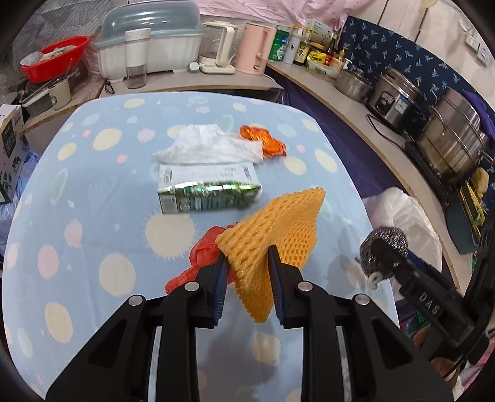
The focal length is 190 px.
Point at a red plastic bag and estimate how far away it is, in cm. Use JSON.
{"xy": [205, 253], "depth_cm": 13.9}
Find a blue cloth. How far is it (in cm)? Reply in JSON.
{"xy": [92, 240], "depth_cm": 17.3}
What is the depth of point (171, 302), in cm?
6.4
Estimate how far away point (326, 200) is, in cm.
31.1
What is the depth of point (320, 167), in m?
0.359
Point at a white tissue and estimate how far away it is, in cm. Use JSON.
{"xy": [198, 144], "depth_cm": 27.3}
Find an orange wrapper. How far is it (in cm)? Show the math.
Pixel: (274, 147)
Endpoints: (243, 125), (281, 156)
Size in pixels = sqrt((281 - 243)^2 + (156 - 125)^2) = 49 px
True size ≈ 8.1 cm
Depth = focal length * true size / size in pixels = 190 * 8.1 / 49 = 31.4 cm
